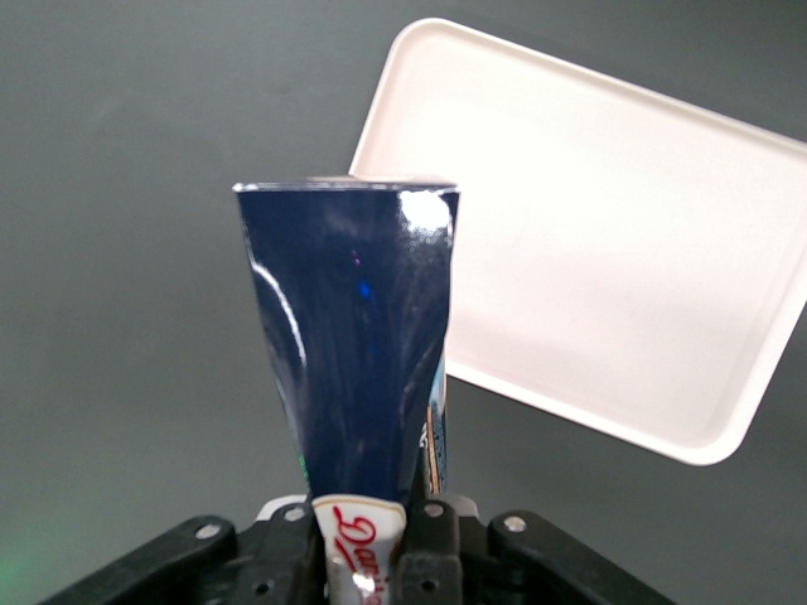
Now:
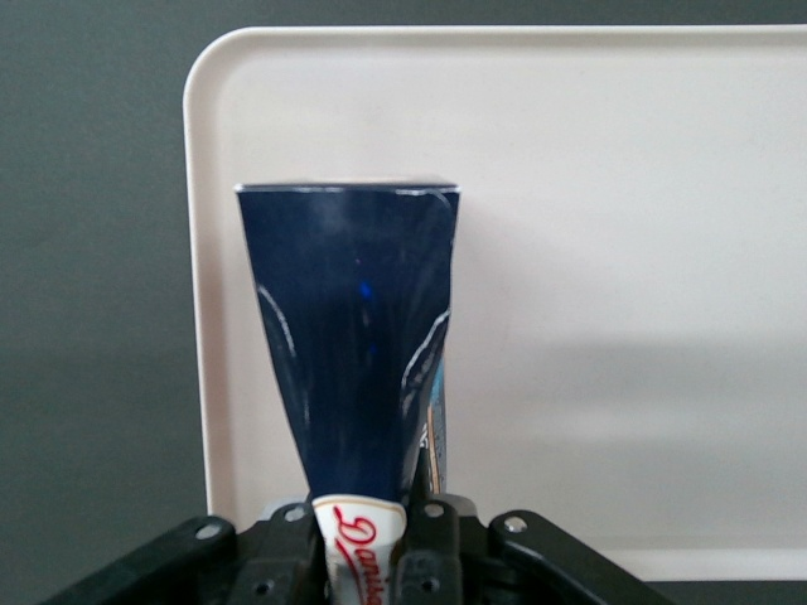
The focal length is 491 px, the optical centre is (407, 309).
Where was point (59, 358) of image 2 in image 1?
[249, 166]
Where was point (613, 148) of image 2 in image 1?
[597, 137]
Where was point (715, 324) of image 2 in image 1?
[629, 258]
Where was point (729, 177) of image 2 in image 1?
[660, 173]
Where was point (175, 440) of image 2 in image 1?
hidden
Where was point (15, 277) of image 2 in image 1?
[242, 114]
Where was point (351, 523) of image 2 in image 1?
moved
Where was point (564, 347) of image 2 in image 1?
[536, 245]
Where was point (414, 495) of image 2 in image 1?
on the gripper
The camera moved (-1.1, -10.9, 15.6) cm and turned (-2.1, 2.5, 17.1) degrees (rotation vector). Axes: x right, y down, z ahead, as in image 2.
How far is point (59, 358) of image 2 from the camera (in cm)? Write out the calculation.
In image 1: (249, 166)
Lens distortion: small
With the camera's turn undone = (249, 166) rotated by (2.1, -2.5, -17.1) degrees = (185, 202)
Parallax in y = 202 - 358 = -156 px
Pixels from centre = 202 - 309 = -107 px
Depth = (focal length · move down - pixels from centre · move ahead) / parallax = (491 · (-10.9) - (-107) · 15.6) / (-156) = (-5351.9 - (-1669.2)) / (-156) = -3682.7 / (-156) = 23.6 cm
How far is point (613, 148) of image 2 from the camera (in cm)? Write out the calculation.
In image 1: (597, 137)
Lens distortion: small
With the camera's turn undone = (597, 137) rotated by (2.1, -2.5, -17.1) degrees = (514, 74)
Parallax in x = 514 - 613 = -99 px
Pixels from centre = 514 - 407 = 107 px
Depth = (focal length · move right - pixels from centre · move ahead) / parallax = (491 · (-1.1) - 107 · 15.6) / (-99) = (-540.1 - 1669.2) / (-99) = -2209.3 / (-99) = 22.3 cm
